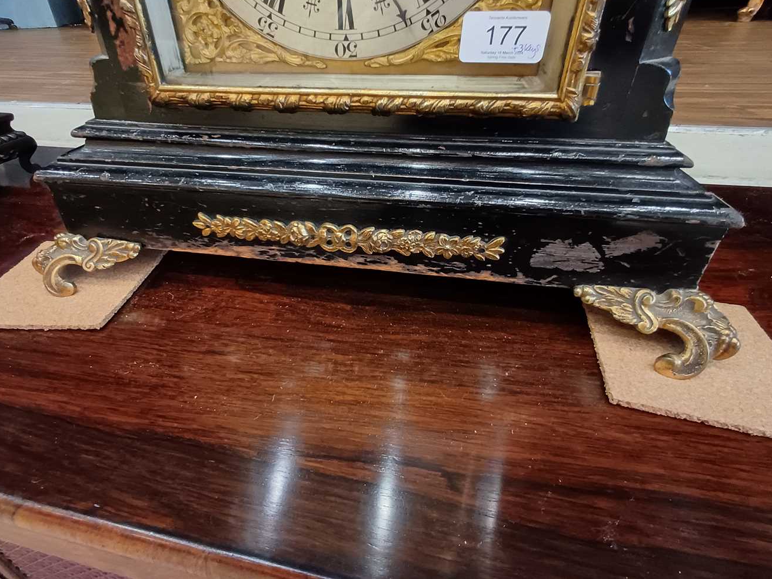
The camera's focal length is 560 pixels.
Guess the length of the brass scroll foot at pixel (672, 319). Answer in inches. Digits only.
Answer: 3.0
longest dimension the carved gilt ornament at pixel (351, 236)
Answer in inches. Digits only.
Answer: 6.0
quick check: the cork pad at pixel (47, 308) or the brass scroll foot at pixel (672, 319) closer to cam?
Answer: brass scroll foot
